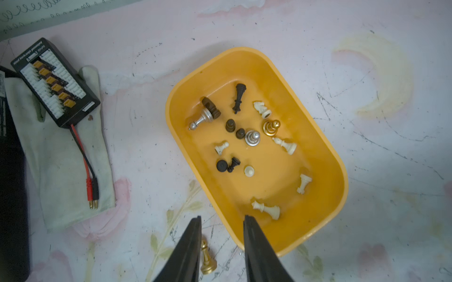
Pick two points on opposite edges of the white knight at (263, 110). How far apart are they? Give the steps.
Physical span ≈ 3.3 cm
Opposite edges: (256, 101), (268, 116)
Span in pixels = √((268 - 256)² + (116 - 101)²) = 19 px
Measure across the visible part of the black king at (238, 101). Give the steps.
Physical span ≈ 4.6 cm
Opposite edges: (237, 112), (241, 83)
Span in pixels = √((241 - 237)² + (112 - 83)²) = 29 px
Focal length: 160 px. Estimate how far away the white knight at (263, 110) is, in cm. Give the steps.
Distance = focal length · physical span / span in pixels = 160 · 3.3 / 19 = 27.8 cm
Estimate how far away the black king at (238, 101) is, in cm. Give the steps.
Distance = focal length · physical span / span in pixels = 160 · 4.6 / 29 = 25.4 cm
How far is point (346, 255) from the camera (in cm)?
24.4
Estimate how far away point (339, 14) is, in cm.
29.7
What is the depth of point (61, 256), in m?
0.253
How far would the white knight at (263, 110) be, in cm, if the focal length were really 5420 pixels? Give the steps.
Distance = focal length · physical span / span in pixels = 5420 · 3.3 / 19 = 941.4 cm
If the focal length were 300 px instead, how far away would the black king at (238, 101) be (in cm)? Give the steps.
Distance = focal length · physical span / span in pixels = 300 · 4.6 / 29 = 47.6 cm
